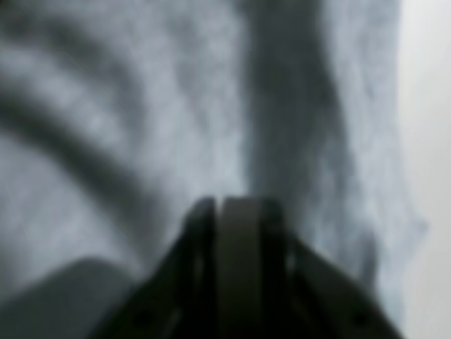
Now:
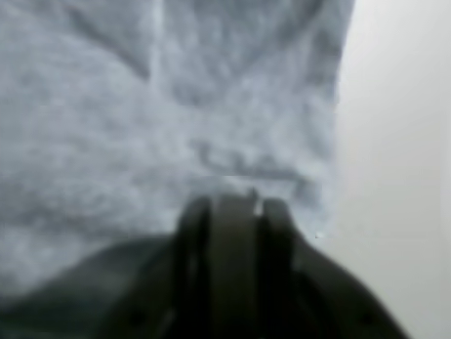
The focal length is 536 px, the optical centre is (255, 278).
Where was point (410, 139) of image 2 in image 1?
out of view
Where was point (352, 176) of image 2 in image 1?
out of view
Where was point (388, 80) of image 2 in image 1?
out of view
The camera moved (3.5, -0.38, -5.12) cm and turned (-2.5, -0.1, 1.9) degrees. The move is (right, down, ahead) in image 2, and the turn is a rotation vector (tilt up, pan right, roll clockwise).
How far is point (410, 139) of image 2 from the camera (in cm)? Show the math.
In image 1: out of view, so can't triangulate
Depth ≈ 26.1 cm
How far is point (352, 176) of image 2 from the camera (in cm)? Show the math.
In image 1: out of view, so can't triangulate
Depth ≈ 24.1 cm
